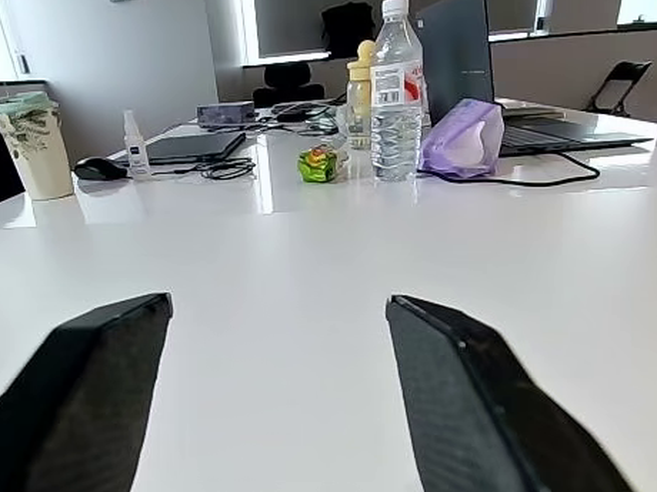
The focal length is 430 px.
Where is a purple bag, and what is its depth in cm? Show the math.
Pixel: (462, 149)
Endpoints: (432, 131), (500, 146)
Size in pixels = sqrt((500 - 432)^2 + (146 - 131)^2) = 70 px
Real size: about 9.9 cm
Depth = focal length * real size / size in pixels = 430 * 9.9 / 70 = 60.8 cm
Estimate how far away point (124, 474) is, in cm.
7.5
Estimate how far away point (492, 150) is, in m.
0.570
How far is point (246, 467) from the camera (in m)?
0.194
